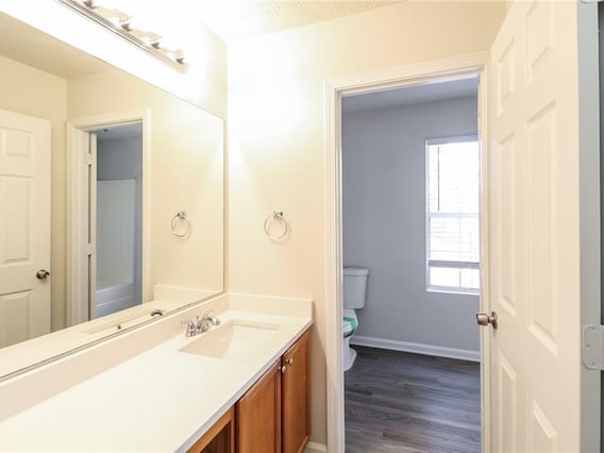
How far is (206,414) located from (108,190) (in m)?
0.96

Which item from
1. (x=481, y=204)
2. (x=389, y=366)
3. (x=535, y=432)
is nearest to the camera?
(x=535, y=432)

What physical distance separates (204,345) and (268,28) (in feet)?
5.80

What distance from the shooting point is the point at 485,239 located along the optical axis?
1.50 meters

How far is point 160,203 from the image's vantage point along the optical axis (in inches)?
63.0

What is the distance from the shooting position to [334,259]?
1.76m

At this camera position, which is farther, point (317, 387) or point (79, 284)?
point (317, 387)

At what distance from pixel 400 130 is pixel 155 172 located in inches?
103

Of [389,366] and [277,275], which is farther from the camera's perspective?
[389,366]

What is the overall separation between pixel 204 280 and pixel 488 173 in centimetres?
157

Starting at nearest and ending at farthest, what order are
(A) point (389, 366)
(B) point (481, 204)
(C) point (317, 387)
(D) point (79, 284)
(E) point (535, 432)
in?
(E) point (535, 432), (D) point (79, 284), (B) point (481, 204), (C) point (317, 387), (A) point (389, 366)

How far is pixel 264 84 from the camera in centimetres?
191

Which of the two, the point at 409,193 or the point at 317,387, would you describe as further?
the point at 409,193

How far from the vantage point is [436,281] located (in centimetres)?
338

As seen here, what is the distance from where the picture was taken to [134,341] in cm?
133

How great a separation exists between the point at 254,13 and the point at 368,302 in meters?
2.83

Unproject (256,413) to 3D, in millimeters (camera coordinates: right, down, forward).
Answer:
(-173, 710, 1213)

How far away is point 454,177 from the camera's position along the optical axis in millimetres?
3300

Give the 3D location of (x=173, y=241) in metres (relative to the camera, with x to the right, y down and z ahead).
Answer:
(-0.69, 0.08, 1.72)

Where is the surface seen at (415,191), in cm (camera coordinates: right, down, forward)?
(117, -36, 331)

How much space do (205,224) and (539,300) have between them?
1.60 metres

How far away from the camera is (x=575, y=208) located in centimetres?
70

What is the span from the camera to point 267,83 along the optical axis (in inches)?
74.9
